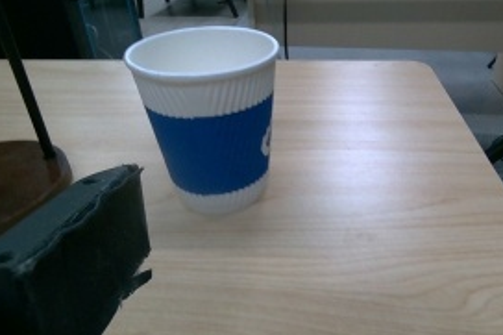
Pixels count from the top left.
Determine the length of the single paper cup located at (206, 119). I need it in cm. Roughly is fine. That's around 11 cm.
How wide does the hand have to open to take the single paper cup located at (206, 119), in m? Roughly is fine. I'd put it at 0.06 m.
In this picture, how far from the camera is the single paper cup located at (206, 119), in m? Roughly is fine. 0.19 m from the camera.
